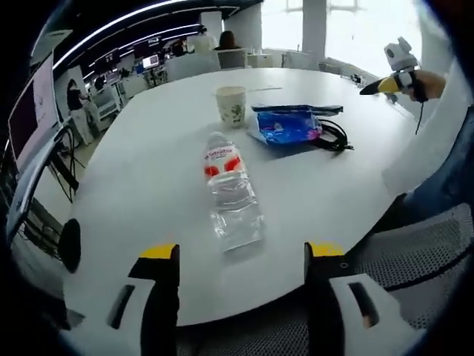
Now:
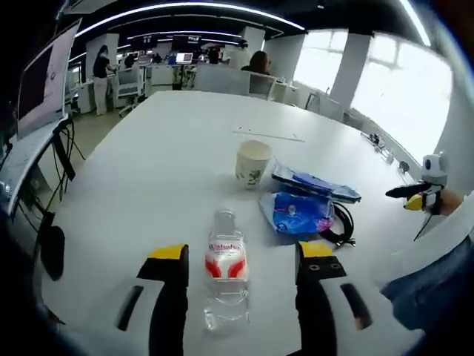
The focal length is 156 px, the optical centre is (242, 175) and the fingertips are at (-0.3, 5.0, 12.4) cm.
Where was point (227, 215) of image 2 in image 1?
[218, 136]
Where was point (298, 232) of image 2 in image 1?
[290, 142]
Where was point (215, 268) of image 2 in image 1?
[212, 169]
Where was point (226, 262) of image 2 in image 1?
[221, 161]
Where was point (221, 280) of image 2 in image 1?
[222, 184]
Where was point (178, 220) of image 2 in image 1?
[178, 163]
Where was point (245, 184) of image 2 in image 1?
[231, 122]
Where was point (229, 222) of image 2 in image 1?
[221, 139]
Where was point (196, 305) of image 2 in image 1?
[206, 227]
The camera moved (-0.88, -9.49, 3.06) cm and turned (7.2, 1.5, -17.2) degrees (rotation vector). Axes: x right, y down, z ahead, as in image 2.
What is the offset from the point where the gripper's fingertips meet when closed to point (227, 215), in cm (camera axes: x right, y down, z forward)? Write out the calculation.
Match in image 1: (218, 136)
Lens distortion: small
Without the rotation = (218, 136) rotated by (-7.2, -1.5, 17.2) degrees = (224, 150)
Parallax in y = 150 − 215 = -65 px
Pixels from centre = 150 − 175 = -25 px
Depth = (focal length × move down − pixels from centre × move ahead) / parallax = (156 × (-9.49) − (-25) × 3.06) / (-65) = (-1480.44 − (-76.5)) / (-65) = -1403.94 / (-65) = 21.6 cm
Right of the camera ≈ -2.1 cm
Down from the camera ≈ 5.7 cm
Offset = (right, down, depth) − fingertips = (-2.1, 5.7, 21.6) − (-0.3, 5.0, 12.4) = (-1.8, 0.7, 9.2) cm
Between the fingers? no
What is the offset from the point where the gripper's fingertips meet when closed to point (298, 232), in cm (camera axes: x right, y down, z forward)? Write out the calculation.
Match in image 1: (290, 142)
Lens distortion: too large to triangulate
Depth ≈ 23.6 cm
Right of the camera ≈ 9.4 cm
Down from the camera ≈ 9.4 cm
Offset = (right, down, depth) − fingertips = (9.4, 9.4, 23.6) − (-0.3, 5.0, 12.4) = (9.7, 4.4, 11.2) cm
Between the fingers? no
